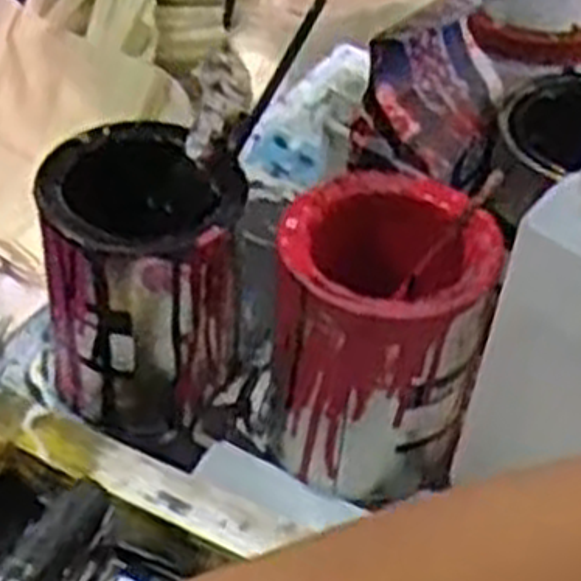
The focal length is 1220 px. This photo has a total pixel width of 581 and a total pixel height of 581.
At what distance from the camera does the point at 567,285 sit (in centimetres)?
54.6

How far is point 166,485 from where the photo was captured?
2.011ft

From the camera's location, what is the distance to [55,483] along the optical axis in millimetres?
638

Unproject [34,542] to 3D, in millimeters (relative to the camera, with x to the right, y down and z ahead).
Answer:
(-108, 107, 514)

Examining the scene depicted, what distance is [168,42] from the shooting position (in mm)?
1965

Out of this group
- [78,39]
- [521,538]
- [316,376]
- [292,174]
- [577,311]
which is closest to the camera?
[521,538]

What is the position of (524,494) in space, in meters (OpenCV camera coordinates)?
(0.067, 0.058, 0.341)

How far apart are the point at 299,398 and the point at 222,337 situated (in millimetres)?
85

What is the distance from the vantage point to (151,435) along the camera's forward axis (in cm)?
71.4

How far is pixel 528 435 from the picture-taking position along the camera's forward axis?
2.028 ft

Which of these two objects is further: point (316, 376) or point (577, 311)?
point (316, 376)

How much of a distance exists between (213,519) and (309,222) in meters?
0.159

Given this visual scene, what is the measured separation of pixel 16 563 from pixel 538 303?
0.858 ft

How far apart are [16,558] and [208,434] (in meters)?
0.205

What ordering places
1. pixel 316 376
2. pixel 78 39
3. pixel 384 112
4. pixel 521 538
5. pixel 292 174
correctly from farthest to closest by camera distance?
pixel 78 39 > pixel 292 174 > pixel 384 112 > pixel 316 376 > pixel 521 538

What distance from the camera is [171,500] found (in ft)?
1.986

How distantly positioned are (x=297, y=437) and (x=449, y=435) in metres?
0.082

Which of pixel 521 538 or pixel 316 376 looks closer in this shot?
pixel 521 538

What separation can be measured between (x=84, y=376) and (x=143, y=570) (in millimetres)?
149

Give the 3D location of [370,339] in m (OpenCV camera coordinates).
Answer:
(0.038, 0.024, 0.580)

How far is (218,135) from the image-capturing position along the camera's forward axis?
25.97 inches

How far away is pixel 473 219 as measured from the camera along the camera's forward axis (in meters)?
0.615

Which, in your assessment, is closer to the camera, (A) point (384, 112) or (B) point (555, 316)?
(B) point (555, 316)
